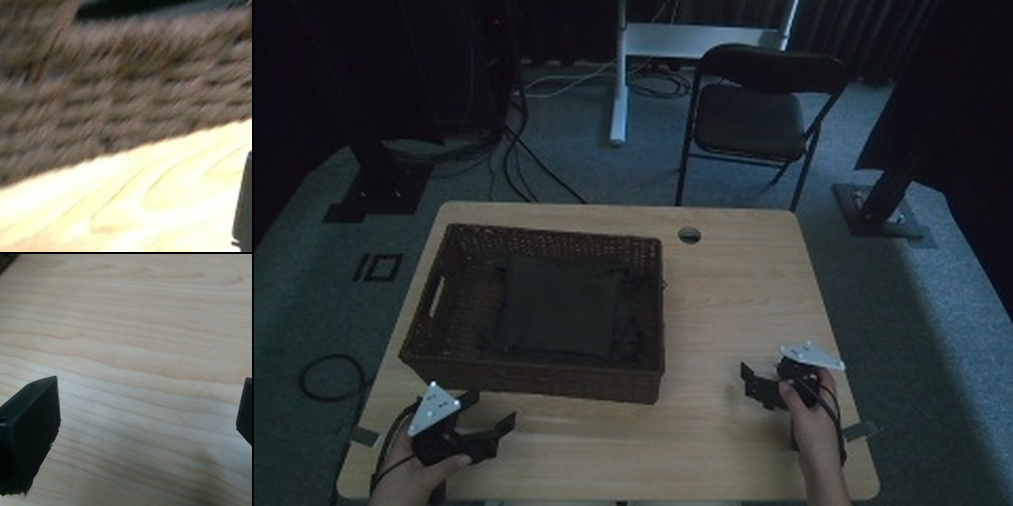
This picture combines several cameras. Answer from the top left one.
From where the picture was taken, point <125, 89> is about 0.16 meters away.
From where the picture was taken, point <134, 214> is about 0.17 meters away.
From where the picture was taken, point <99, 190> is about 0.17 meters away.
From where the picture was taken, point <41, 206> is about 0.16 meters away.
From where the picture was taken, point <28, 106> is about 0.13 meters away.
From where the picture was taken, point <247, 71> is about 0.20 meters away.
